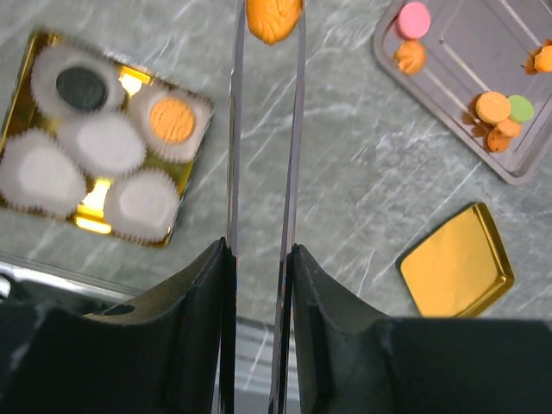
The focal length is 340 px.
Input: If the ratio of the length of the gold tray located at [457, 272] to the length of the orange cookie located at [171, 116] were reported as less than 1, would that be an error?
Output: yes
Input: Should the robot plan a narrower path for the gold tray located at [457, 272] than for the orange cookie located at [171, 116]?
Output: no
Input: Pulling the orange cookie located at [171, 116] to centre it in the picture: is the leading edge its left or right side?
Output: right
Input: Ignoring the half of the frame that the green cookie located at [522, 111] is in, which half remains to look at, left or right?
Output: left
Input: Turn the photo upside down with a half-turn. Is the green cookie located at [522, 111] then to the right or left of the orange cookie located at [171, 116]?
Output: left
